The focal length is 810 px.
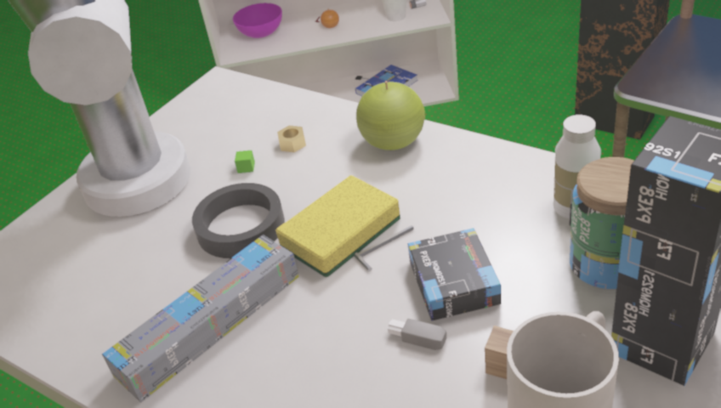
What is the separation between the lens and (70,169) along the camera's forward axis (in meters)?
2.685

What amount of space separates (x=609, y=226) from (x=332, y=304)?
10.74 inches

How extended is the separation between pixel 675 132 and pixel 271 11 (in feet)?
7.203

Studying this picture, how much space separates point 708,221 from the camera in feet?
1.851

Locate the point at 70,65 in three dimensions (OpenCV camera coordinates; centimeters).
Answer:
(-29.4, -14.0, 82.2)

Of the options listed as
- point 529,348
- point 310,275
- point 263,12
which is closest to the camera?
point 529,348

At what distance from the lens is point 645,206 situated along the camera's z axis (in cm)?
59.2

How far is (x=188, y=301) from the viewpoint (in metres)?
0.777

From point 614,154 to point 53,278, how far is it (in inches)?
56.49

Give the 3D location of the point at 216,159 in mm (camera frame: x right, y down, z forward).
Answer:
(-179, -56, 1010)

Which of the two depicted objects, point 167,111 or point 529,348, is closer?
point 529,348

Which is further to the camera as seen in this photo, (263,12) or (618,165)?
(263,12)

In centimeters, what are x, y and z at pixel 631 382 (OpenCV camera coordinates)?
(22.9, 15.2, 68.7)

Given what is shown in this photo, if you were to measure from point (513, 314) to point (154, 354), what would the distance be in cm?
33.2

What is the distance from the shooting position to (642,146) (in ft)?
7.890

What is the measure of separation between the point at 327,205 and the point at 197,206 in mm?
150

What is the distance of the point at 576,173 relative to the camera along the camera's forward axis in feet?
2.652

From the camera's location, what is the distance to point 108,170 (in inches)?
36.74

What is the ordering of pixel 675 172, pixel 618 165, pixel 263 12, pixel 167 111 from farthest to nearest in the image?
pixel 263 12, pixel 167 111, pixel 618 165, pixel 675 172

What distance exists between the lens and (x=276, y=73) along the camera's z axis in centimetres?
284.3

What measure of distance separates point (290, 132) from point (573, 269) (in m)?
0.404

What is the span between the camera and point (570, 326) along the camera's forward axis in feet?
2.041

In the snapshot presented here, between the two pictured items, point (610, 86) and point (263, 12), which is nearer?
point (610, 86)
